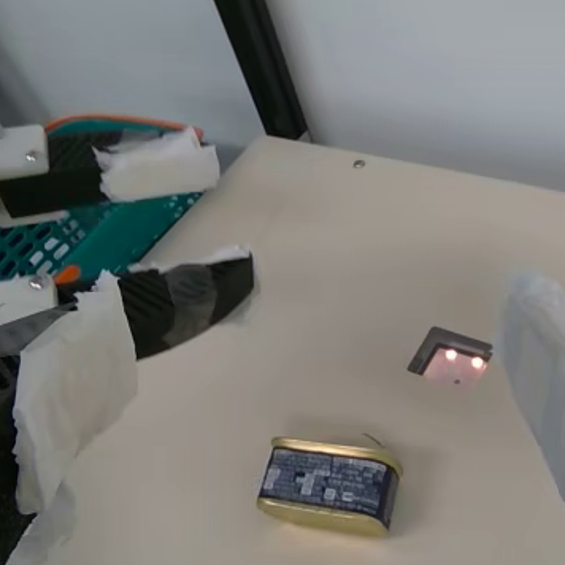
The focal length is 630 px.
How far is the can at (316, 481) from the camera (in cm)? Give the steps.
True size ≈ 9.7 cm
Edges: (265, 473), (395, 494)
Size in the image = √((395 - 265)² + (494 - 473)²) = 132 px
Distance = focal length × true size / size in the image = 630 × 9.7 / 132 = 46.3 cm
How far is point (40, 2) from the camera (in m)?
0.948
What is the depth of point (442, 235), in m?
0.629
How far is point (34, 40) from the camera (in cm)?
104.2
